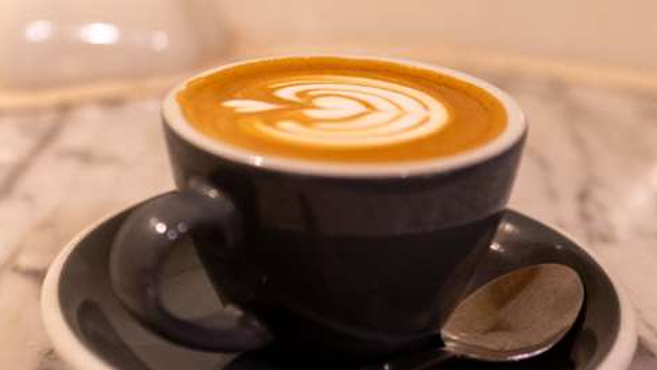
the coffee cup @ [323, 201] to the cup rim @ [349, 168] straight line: 1.1cm
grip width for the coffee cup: 7.9cm
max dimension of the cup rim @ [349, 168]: 8.9cm
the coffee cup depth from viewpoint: 35.7cm
